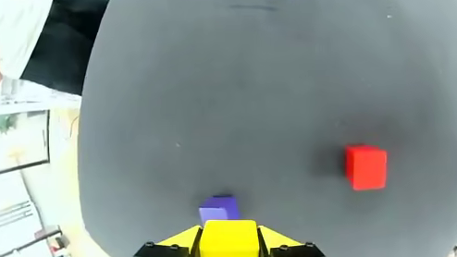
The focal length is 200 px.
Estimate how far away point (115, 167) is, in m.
0.28
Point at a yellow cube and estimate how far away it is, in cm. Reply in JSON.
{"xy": [228, 245], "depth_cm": 9.2}
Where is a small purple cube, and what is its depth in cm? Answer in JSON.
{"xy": [216, 208], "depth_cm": 17.8}
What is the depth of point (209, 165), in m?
0.21
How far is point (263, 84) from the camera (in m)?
0.17
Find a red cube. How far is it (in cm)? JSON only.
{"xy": [365, 160], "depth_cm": 12.4}
